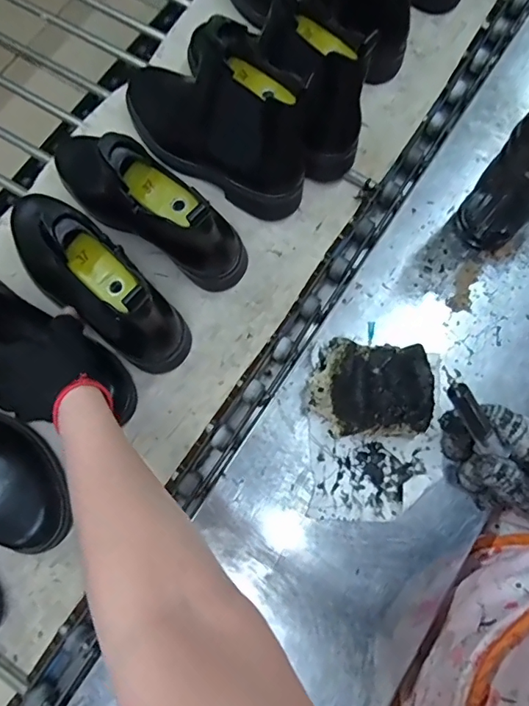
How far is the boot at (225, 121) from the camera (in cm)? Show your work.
Edges: (244, 33), (244, 211)
Physical span ≈ 19.1 cm
Span in the image = 211 - 33 = 178 px
Focal length ≈ 470 px
Depth = focal length × physical span / span in the image = 470 × 19.1 / 178 = 50.4 cm
